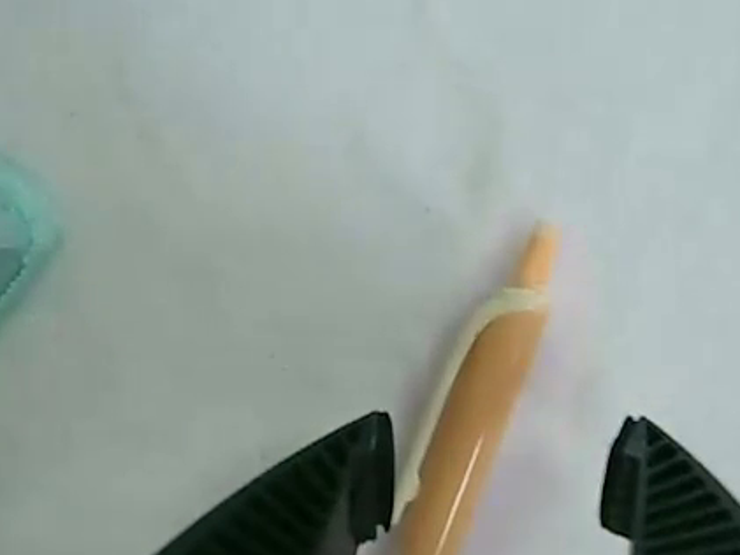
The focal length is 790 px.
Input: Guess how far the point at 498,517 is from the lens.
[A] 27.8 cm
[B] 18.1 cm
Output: [B] 18.1 cm
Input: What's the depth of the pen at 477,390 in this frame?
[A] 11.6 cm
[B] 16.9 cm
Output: [B] 16.9 cm
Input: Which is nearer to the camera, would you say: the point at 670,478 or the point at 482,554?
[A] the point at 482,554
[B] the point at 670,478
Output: [B] the point at 670,478
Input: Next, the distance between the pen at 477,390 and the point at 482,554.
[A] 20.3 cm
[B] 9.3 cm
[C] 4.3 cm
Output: [C] 4.3 cm
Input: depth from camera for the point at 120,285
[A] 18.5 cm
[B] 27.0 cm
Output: [A] 18.5 cm
